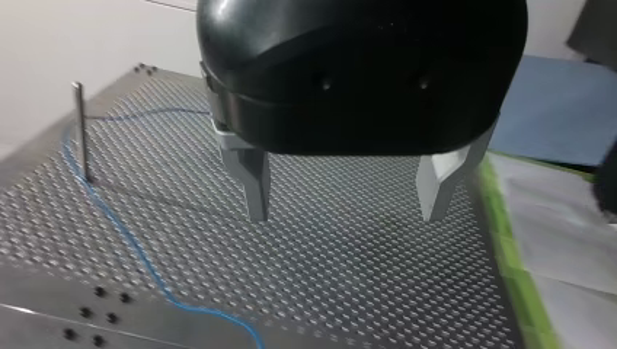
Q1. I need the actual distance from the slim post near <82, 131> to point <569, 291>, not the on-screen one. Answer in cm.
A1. about 76.0 centimeters

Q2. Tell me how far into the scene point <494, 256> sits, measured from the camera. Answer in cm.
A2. about 71.8 centimeters

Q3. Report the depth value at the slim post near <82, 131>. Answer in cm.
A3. about 61.8 centimeters

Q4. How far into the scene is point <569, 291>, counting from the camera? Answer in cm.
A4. about 68.7 centimeters

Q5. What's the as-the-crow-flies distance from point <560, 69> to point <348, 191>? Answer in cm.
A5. about 95.7 centimeters

